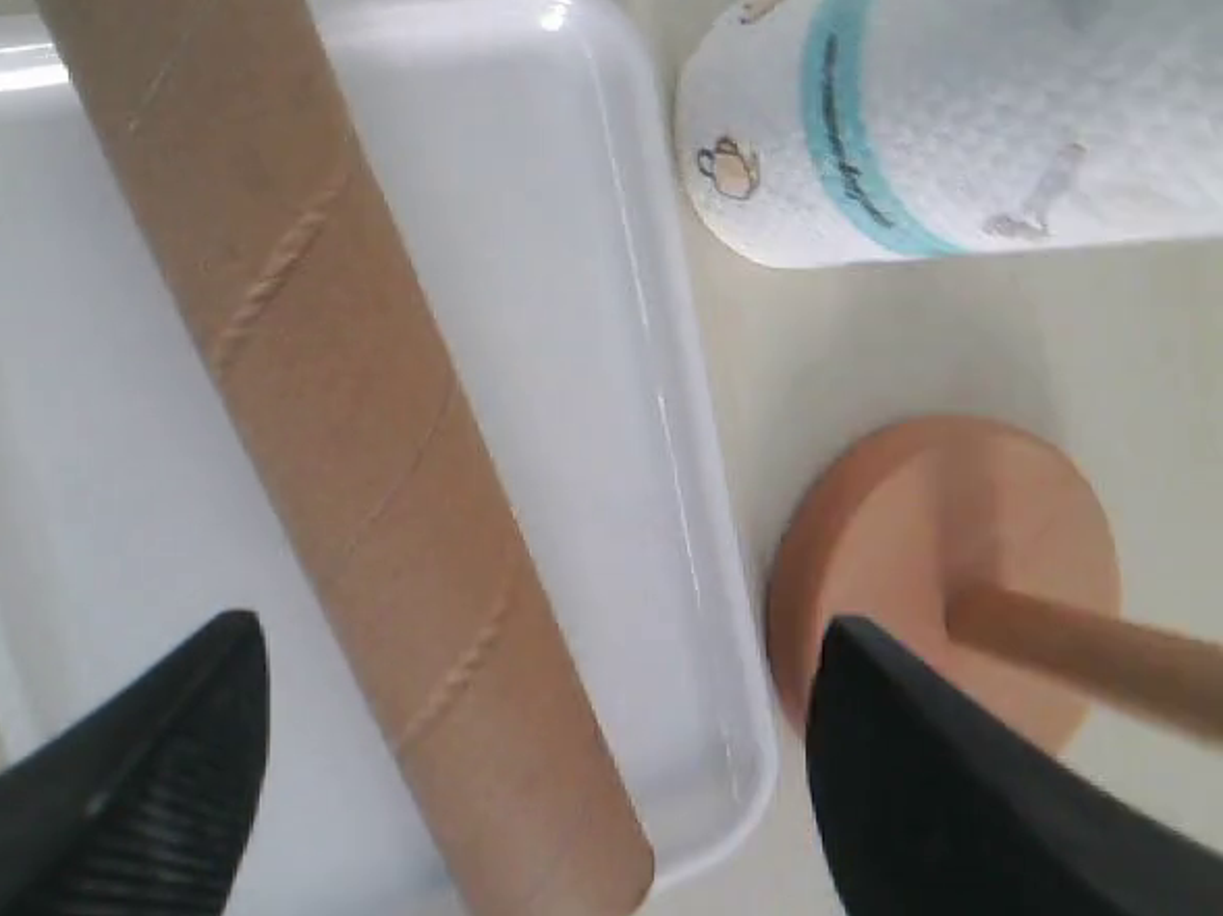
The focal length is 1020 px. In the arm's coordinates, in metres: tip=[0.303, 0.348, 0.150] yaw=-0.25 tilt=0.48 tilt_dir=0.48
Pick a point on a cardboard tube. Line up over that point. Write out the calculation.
Cardboard tube: pixel (200, 71)
Where the gripper would land: (359, 538)
Error right in the picture ~ -0.033 m
Error up in the picture ~ 0.093 m
Picture right, in the arm's axes = (cos(yaw), sin(yaw)) = (cos(-0.25), sin(-0.25)) = (0.969, -0.247)
Picture up, in the arm's axes = (-sin(yaw), cos(yaw)) = (0.247, 0.969)
Move = error right * picture right + error up * picture up = -0.033 * (0.969, -0.247) + 0.093 * (0.247, 0.969) = (-0.009, 0.098) m
Target = tip + move = (0.303, 0.348) + (-0.009, 0.098) = (0.294, 0.446) m
Distance to move = sqrt((-0.009)**2 + 0.098**2) = 0.098 m
Lined up already (within 0.02 m)? 0.098 >= 0.02, so no
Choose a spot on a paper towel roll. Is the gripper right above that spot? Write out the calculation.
Paper towel roll: pixel (893, 109)
Where the gripper would land: (359, 538)
Error right in the picture ~ 0.104 m
Error up in the picture ~ 0.094 m
Picture right, in the arm's axes = (cos(yaw), sin(yaw)) = (cos(-0.25), sin(-0.25)) = (0.969, -0.247)
Picture up, in the arm's axes = (-sin(yaw), cos(yaw)) = (0.247, 0.969)
Move = error right * picture right + error up * picture up = 0.104 * (0.969, -0.247) + 0.094 * (0.247, 0.969) = (0.124, 0.065) m
Target = tip + move = (0.303, 0.348) + (0.124, 0.065) = (0.427, 0.413) m
Distance to move = sqrt(0.124**2 + 0.065**2) = 0.140 m
Lined up (within 0.02 m)? 0.140 >= 0.02, so no
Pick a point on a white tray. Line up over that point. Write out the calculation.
White tray: pixel (104, 518)
Where the gripper would land: (359, 538)
Error right in the picture ~ -0.051 m
Error up in the picture ~ 0.000 m
Picture right, in the arm's axes = (cos(yaw), sin(yaw)) = (cos(-0.25), sin(-0.25)) = (0.969, -0.247)
Picture up, in the arm's axes = (-sin(yaw), cos(yaw)) = (0.247, 0.969)
Move = error right * picture right + error up * picture up = -0.051 * (0.969, -0.247) + 0.000 * (0.247, 0.969) = (-0.049, 0.013) m
Target = tip + move = (0.303, 0.348) + (-0.049, 0.013) = (0.254, 0.361) m
Distance to move = sqrt((-0.049)**2 + 0.013**2) = 0.051 m
Lined up already (within 0.02 m)? 0.051 >= 0.02, so no
